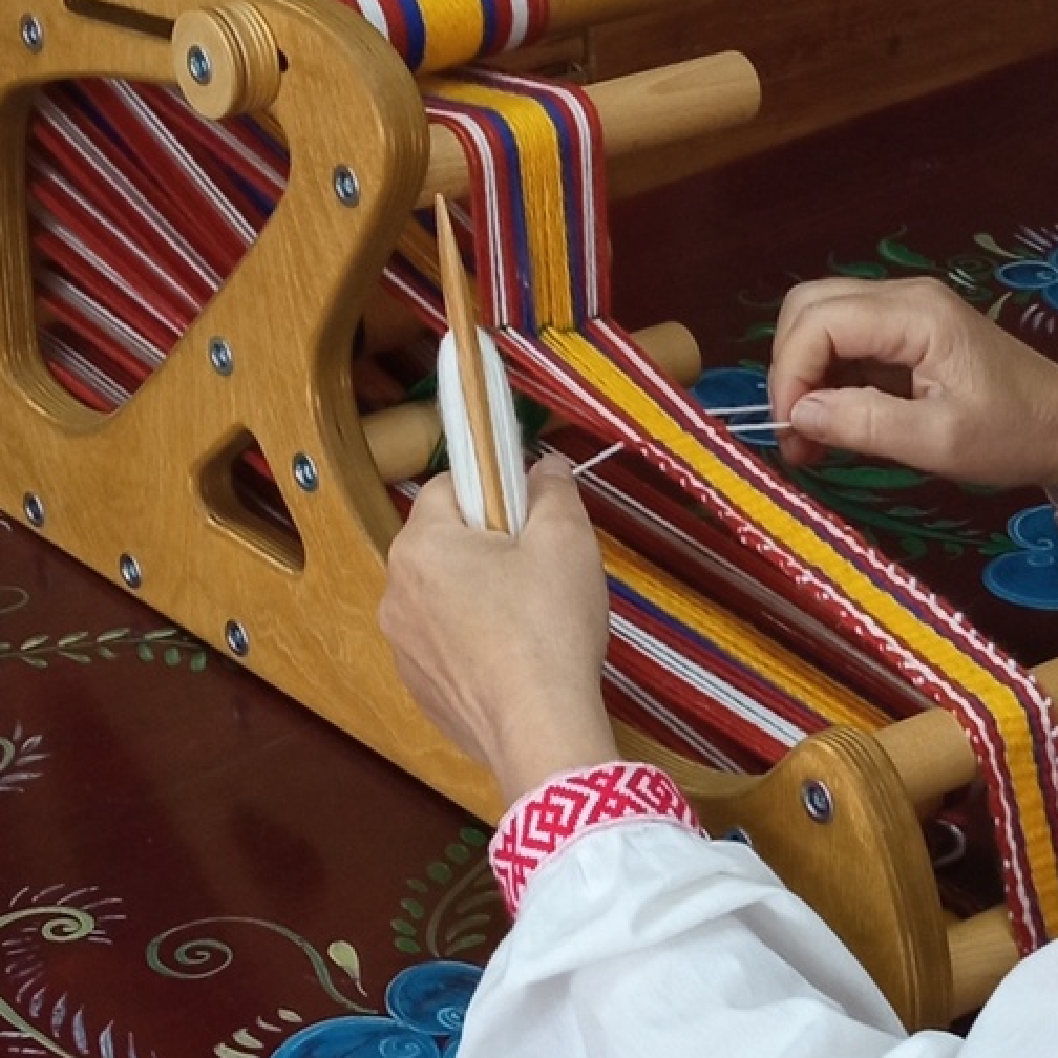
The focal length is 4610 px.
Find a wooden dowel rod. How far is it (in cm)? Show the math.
Location: (632, 116)
Edge pixels: (425, 179), (756, 78)
Apparent size = sqrt((756 - 425)^2 + (179 - 78)^2) = 346 px
Real size: about 12.3 cm
Distance from the camera = focal length * real size / apparent size = 4610 * 12.3 / 346 = 163.9 cm
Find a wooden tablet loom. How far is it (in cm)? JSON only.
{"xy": [280, 441], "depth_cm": 157.6}
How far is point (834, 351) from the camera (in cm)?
173.4
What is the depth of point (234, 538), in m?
1.611
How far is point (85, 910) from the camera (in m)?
1.504
